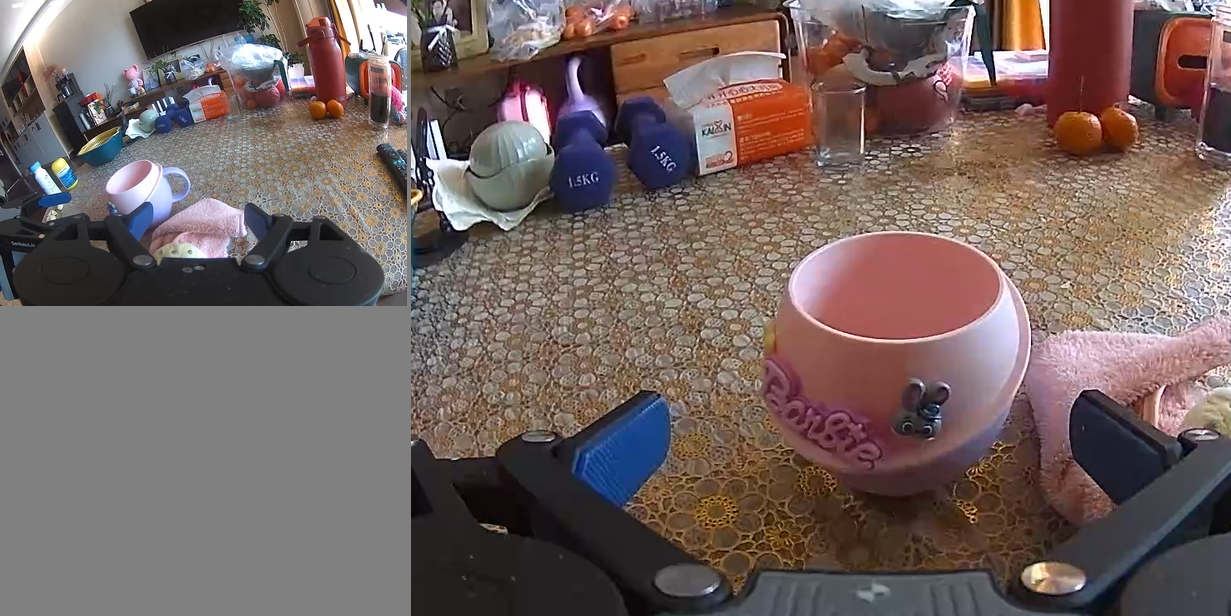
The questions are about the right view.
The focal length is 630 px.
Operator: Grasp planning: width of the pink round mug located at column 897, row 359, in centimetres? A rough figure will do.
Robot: Approximately 9cm
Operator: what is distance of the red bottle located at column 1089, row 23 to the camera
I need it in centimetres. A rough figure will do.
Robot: Approximately 64cm
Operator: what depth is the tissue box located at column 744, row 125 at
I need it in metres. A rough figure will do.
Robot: Approximately 0.61m
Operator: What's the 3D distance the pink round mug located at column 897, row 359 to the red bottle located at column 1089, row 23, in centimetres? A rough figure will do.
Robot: Approximately 57cm
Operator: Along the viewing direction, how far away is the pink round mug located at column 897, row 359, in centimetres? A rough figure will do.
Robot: Approximately 21cm
